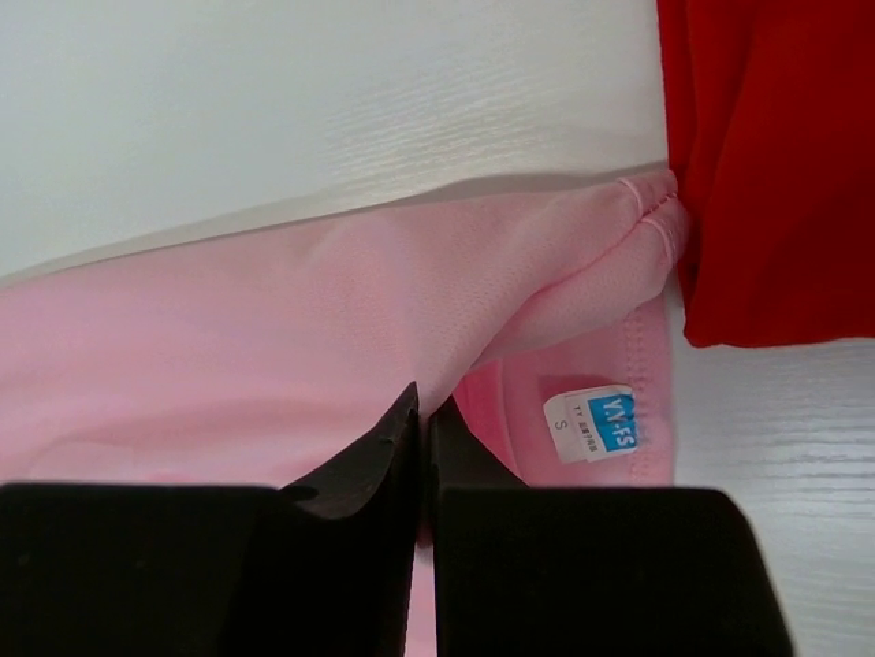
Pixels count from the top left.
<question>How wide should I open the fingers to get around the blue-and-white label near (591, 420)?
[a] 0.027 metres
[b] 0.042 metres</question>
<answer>[a] 0.027 metres</answer>
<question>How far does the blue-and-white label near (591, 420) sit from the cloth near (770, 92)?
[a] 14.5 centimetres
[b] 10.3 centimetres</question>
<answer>[b] 10.3 centimetres</answer>
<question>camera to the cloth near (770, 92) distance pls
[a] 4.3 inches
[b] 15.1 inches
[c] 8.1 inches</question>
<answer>[a] 4.3 inches</answer>
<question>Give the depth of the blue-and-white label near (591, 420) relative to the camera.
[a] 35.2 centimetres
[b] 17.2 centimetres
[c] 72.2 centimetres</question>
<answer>[b] 17.2 centimetres</answer>
